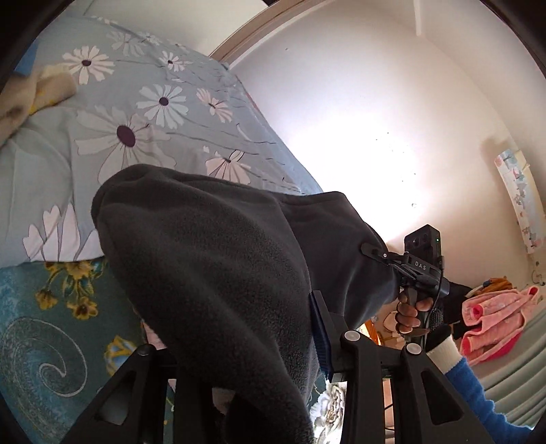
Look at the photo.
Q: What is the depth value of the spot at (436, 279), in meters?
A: 0.231 meters
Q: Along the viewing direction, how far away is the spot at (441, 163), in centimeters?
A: 127.0 centimeters
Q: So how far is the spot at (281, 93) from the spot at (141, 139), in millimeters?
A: 2049 millimeters
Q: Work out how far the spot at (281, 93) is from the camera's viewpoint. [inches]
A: 70.1 inches
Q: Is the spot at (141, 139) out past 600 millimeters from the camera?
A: No
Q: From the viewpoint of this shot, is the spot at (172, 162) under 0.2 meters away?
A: No
